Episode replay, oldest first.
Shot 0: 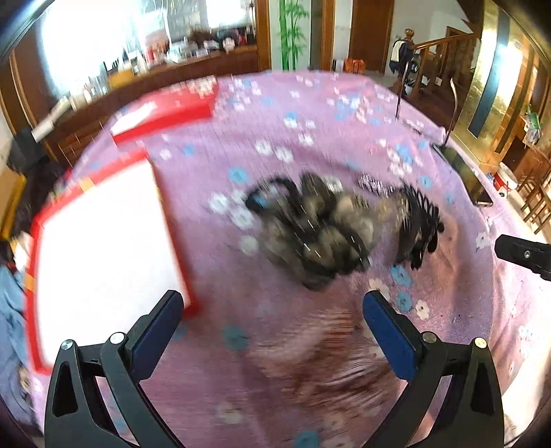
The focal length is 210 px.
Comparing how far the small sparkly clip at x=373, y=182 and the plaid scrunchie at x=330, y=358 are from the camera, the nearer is the plaid scrunchie.
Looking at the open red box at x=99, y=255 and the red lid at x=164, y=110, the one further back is the red lid.
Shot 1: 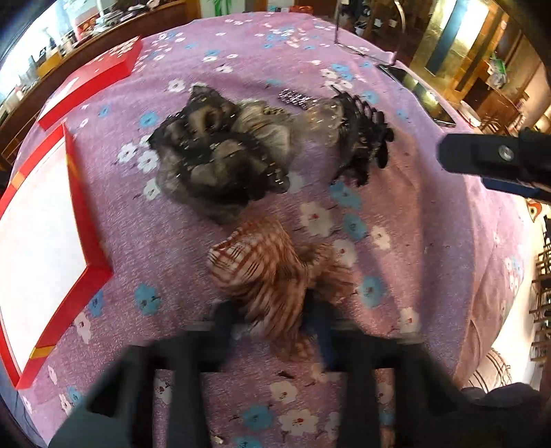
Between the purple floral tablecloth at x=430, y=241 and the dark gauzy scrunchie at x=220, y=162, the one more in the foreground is the dark gauzy scrunchie.
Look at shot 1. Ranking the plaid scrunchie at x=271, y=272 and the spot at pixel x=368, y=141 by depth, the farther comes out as the spot at pixel x=368, y=141.
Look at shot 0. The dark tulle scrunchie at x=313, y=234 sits 153 millimeters from the camera.
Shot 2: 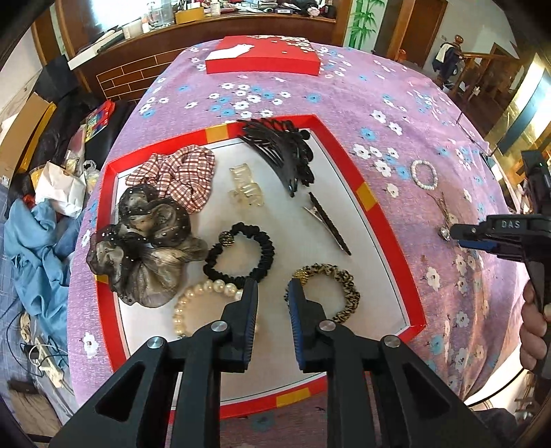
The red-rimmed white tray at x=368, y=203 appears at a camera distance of 194 millimeters.
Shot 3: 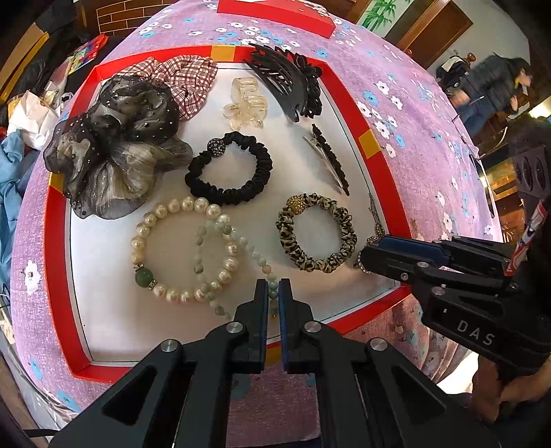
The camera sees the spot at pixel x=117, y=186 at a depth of 94 millimeters.
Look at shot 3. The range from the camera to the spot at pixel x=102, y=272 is 104 millimeters.
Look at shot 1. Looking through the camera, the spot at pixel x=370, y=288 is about 131 millimeters away.
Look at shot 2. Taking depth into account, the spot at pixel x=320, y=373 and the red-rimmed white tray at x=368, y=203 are 162 millimeters apart.
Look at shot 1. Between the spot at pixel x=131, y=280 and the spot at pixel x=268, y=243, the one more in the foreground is the spot at pixel x=268, y=243.
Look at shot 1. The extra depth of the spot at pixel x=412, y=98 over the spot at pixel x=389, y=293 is 77 millimeters.
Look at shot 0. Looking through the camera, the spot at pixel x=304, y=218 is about 160 millimeters away.
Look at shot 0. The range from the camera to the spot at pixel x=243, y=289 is 181 millimeters.
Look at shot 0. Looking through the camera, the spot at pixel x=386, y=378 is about 125 millimeters away.
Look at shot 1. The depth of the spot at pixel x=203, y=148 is 108 millimeters.
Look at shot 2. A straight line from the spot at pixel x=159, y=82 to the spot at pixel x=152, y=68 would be 514 millimeters long.
